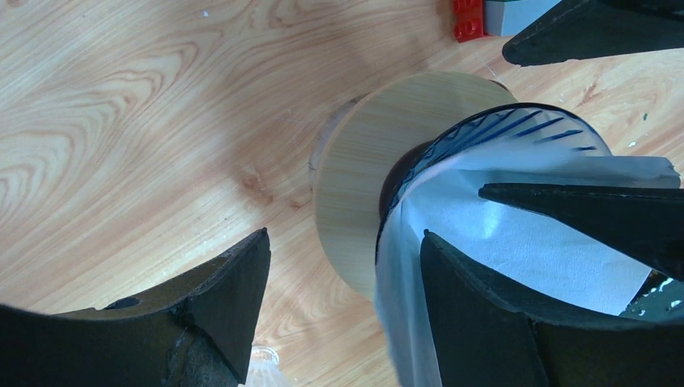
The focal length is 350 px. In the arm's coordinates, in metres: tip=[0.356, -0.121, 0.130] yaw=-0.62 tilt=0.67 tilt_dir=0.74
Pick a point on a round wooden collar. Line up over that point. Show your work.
Round wooden collar: at (363, 193)
Spot straight below the gripper: (340, 228)
Offset right in the picture ~ 0.011 m
Offset up in the picture ~ 0.016 m
Picture right, in the arm's axes = (cos(yaw), sin(yaw)) = (cos(-0.62), sin(-0.62)) = (0.814, -0.581)
Picture up, in the arm's axes = (-sin(yaw), cos(yaw)) = (0.581, 0.814)
Move = offset right * picture right + offset up * picture up = 0.011 * (0.814, -0.581) + 0.016 * (0.581, 0.814) = (0.018, 0.007) m
Target = tip + move = (0.356, -0.121) + (0.018, 0.007) = (0.374, -0.114) m
Distance to move = sqrt(0.018**2 + 0.007**2) = 0.019 m
Lined up before the move (within 0.02 m)? 0.019 < 0.02, so yes
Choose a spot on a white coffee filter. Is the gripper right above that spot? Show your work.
White coffee filter: at (531, 242)
Spot straight below the gripper: (340, 228)
Offset right in the picture ~ 0.073 m
Offset up in the picture ~ 0.003 m
Picture right, in the arm's axes = (cos(yaw), sin(yaw)) = (cos(-0.62), sin(-0.62)) = (0.814, -0.581)
Picture up, in the arm's axes = (-sin(yaw), cos(yaw)) = (0.581, 0.814)
Move = offset right * picture right + offset up * picture up = 0.073 * (0.814, -0.581) + 0.003 * (0.581, 0.814) = (0.061, -0.040) m
Target = tip + move = (0.356, -0.121) + (0.061, -0.040) = (0.417, -0.161) m
Distance to move = sqrt(0.061**2 + (-0.040)**2) = 0.073 m
Lined up (within 0.02 m)? 0.073 >= 0.02, so no
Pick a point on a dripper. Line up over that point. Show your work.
Dripper: at (515, 128)
Spot straight below the gripper: (340, 228)
Offset right in the picture ~ 0.050 m
Offset up in the picture ~ 0.048 m
Picture right, in the arm's axes = (cos(yaw), sin(yaw)) = (cos(-0.62), sin(-0.62)) = (0.814, -0.581)
Picture up, in the arm's axes = (-sin(yaw), cos(yaw)) = (0.581, 0.814)
Move = offset right * picture right + offset up * picture up = 0.050 * (0.814, -0.581) + 0.048 * (0.581, 0.814) = (0.069, 0.010) m
Target = tip + move = (0.356, -0.121) + (0.069, 0.010) = (0.425, -0.111) m
Distance to move = sqrt(0.069**2 + 0.010**2) = 0.070 m
Lined up before the move (within 0.02 m)? 0.070 >= 0.02, so no
